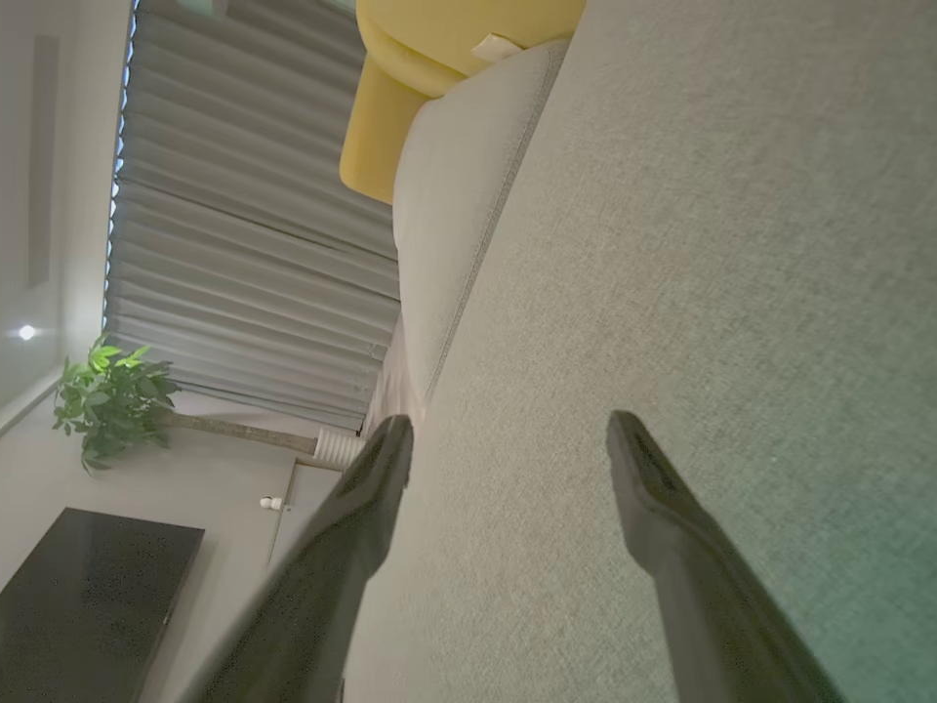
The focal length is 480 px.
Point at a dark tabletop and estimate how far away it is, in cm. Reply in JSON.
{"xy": [83, 595], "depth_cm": 224.5}
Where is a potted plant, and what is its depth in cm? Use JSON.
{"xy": [110, 399], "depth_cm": 296.1}
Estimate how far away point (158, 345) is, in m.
3.77
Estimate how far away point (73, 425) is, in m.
3.01
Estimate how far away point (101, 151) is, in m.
3.06
